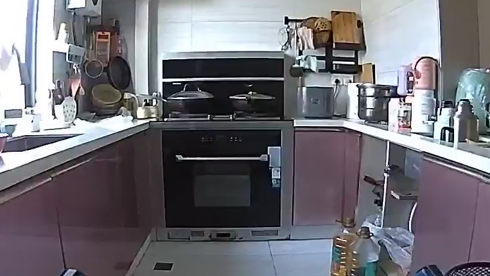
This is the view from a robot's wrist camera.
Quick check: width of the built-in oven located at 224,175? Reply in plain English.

The physical width of the built-in oven located at 224,175 comes out to 0.81 meters.

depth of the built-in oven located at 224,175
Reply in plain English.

The built-in oven located at 224,175 sits 2.49 meters from the camera.

